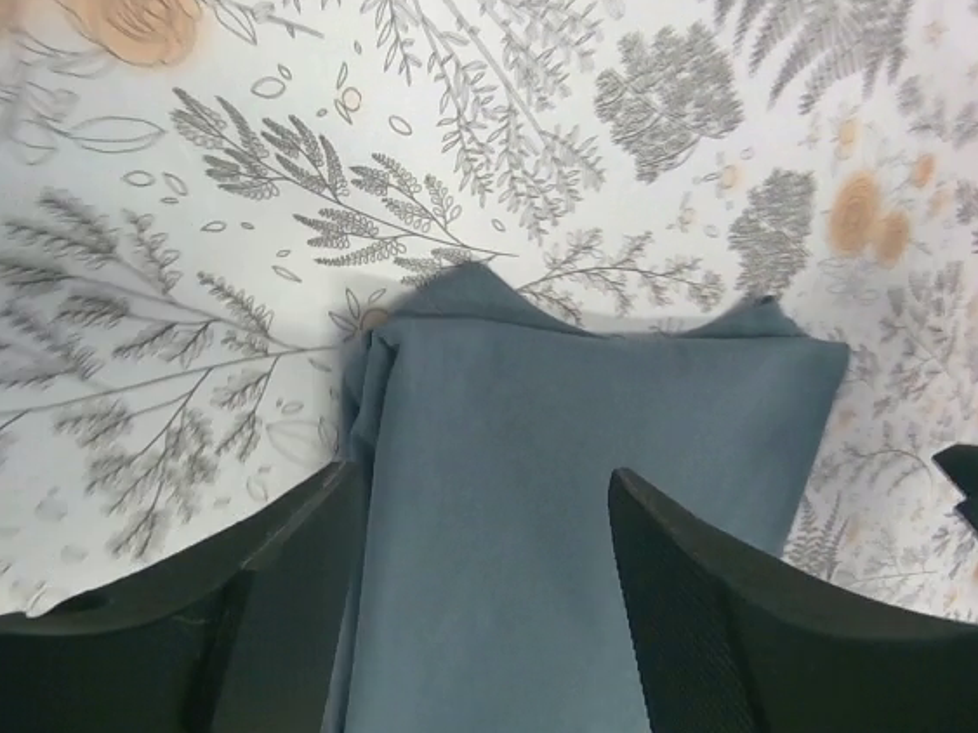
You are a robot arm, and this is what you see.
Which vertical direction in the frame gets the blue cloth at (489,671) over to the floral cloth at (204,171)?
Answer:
up
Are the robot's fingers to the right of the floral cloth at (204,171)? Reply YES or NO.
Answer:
YES.
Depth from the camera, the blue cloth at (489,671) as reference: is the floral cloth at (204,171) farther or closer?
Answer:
closer
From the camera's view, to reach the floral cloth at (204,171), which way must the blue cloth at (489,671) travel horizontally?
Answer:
left
